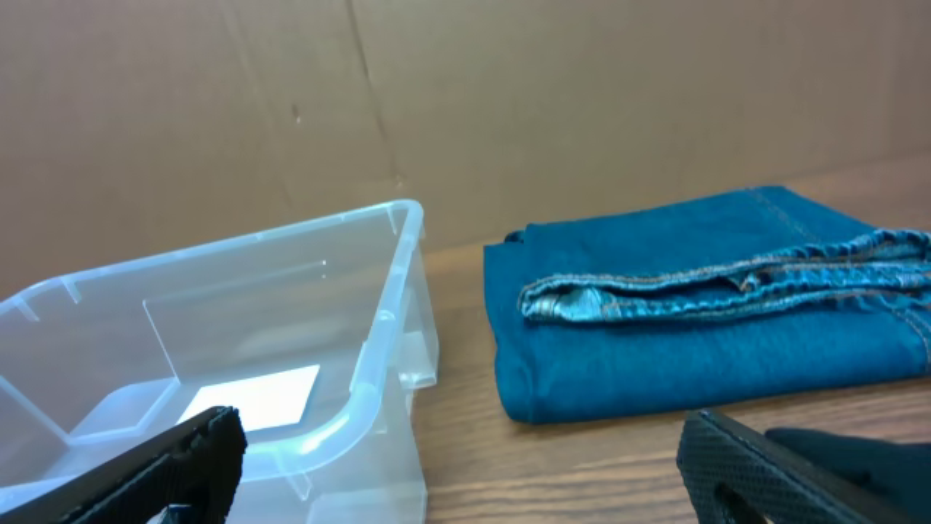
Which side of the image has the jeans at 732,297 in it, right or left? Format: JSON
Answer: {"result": "right"}
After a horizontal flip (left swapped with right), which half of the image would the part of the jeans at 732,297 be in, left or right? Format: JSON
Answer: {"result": "left"}
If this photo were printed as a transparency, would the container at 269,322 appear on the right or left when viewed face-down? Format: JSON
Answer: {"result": "right"}
